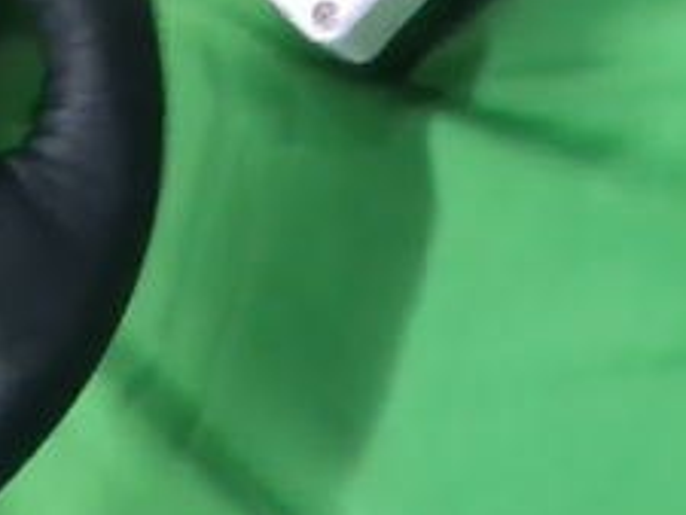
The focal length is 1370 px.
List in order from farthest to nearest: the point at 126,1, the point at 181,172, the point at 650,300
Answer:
the point at 181,172 → the point at 650,300 → the point at 126,1

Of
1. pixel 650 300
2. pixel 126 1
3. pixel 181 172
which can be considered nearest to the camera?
pixel 126 1

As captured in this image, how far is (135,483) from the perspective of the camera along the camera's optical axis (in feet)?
1.507

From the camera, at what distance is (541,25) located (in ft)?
1.392

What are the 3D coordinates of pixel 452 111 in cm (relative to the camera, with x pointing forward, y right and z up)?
(43.2, 3.4, 4.6)

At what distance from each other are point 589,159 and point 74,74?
15.0 centimetres

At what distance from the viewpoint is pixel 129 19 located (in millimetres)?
369

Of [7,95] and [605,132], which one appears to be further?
[7,95]

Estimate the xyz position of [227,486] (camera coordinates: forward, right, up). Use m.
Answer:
(0.450, -0.036, -0.073)

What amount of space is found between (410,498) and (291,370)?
0.183 feet

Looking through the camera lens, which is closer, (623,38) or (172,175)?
(623,38)

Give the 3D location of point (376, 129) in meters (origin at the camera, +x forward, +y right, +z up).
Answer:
(0.439, 0.011, 0.040)

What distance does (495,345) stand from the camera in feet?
1.393

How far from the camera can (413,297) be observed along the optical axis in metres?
0.434

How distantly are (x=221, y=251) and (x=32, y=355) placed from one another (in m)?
0.094

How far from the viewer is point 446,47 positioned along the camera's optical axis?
0.433 meters

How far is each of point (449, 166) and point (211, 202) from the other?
79mm

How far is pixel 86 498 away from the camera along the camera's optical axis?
464 millimetres

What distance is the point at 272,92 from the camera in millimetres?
450

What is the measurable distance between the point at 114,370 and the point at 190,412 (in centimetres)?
2.9

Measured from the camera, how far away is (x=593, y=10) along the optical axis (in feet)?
1.377

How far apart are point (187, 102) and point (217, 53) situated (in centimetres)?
1.9

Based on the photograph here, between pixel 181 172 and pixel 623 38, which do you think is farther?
pixel 181 172
